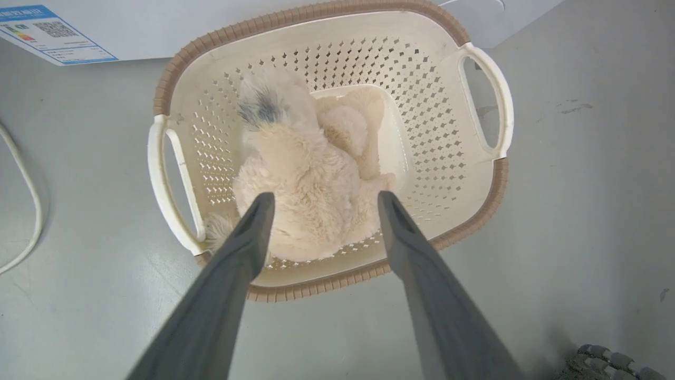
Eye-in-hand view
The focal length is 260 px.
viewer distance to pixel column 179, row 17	26 centimetres.
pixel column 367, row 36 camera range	27 centimetres.
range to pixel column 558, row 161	43 centimetres.
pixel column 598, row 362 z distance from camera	36 centimetres.
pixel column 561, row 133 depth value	43 centimetres.
